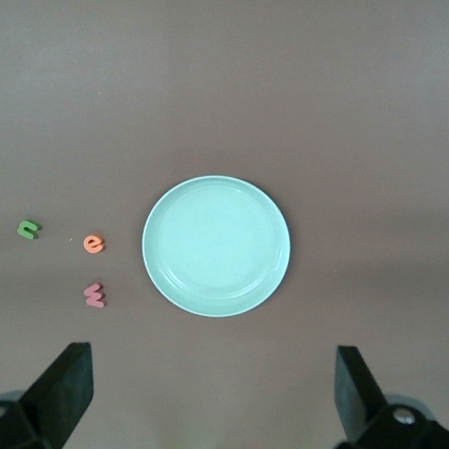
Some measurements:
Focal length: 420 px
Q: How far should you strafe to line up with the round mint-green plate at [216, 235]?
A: Left: 2.4 centimeters
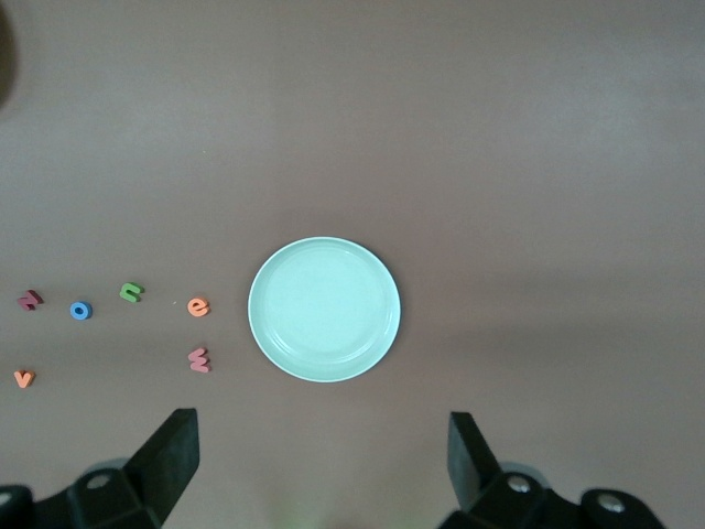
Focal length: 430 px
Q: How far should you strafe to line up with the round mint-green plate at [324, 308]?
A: Left: 2.7 centimeters
